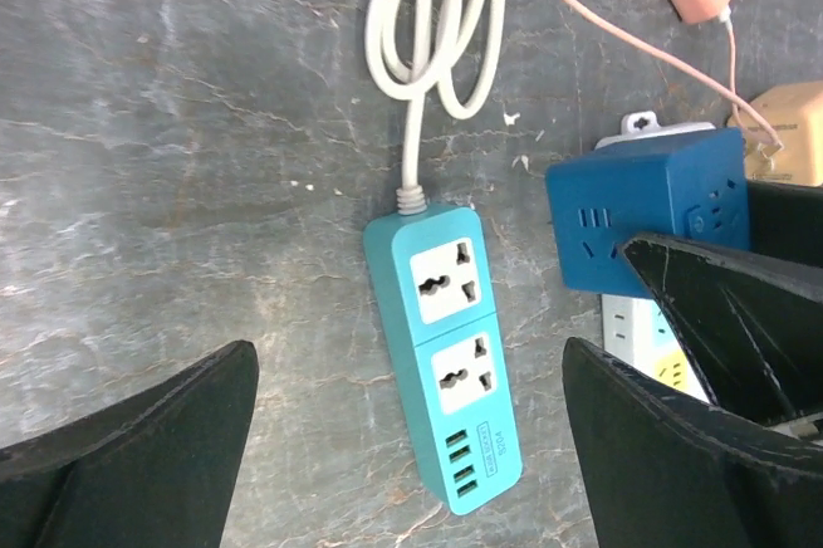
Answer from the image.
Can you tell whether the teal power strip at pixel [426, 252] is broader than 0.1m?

Nope

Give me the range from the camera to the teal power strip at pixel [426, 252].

About 24.6cm

